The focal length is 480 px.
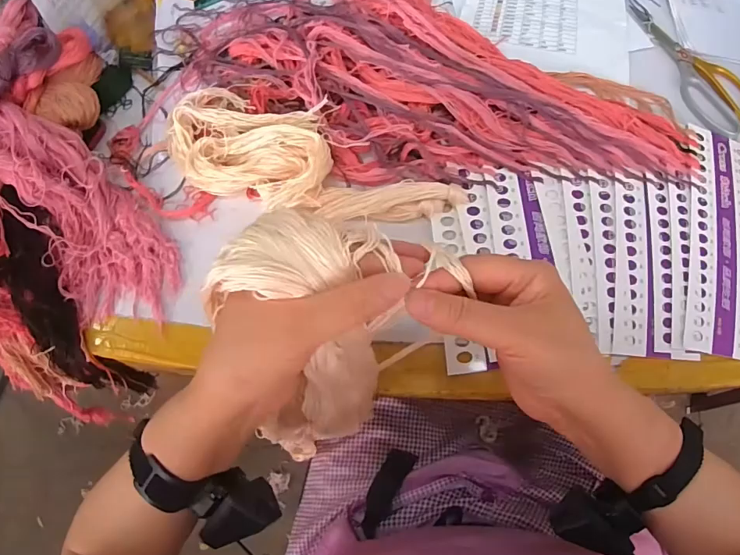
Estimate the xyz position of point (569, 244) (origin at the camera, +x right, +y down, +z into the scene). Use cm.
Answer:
(16.9, -2.5, 38.4)

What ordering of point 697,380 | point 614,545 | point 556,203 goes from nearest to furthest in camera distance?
point 614,545, point 697,380, point 556,203

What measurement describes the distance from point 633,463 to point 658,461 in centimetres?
1.7

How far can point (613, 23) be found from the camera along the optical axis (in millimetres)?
463

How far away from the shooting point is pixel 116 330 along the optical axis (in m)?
0.428

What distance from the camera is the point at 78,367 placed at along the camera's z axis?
0.418 meters

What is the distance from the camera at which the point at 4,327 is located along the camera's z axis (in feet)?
1.269

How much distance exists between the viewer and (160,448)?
10.13 inches

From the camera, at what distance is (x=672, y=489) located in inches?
9.29

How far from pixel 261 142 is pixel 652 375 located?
40.1cm

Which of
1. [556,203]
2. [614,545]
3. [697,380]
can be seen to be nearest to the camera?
[614,545]

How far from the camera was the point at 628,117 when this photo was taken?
39.5 centimetres

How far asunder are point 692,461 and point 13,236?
621mm

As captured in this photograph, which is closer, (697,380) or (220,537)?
(220,537)

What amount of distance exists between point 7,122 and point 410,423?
56.4 centimetres

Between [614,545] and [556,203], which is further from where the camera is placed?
[556,203]

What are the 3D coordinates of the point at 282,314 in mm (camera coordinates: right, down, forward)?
(-44, 19, 240)

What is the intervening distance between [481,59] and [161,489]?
0.476 meters

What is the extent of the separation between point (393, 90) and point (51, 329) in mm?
420

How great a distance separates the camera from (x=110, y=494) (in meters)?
0.268

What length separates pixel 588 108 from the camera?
0.404 metres

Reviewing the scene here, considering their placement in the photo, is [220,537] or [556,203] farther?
[556,203]

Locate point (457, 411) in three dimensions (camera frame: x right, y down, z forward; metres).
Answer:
(0.102, 0.163, 0.557)
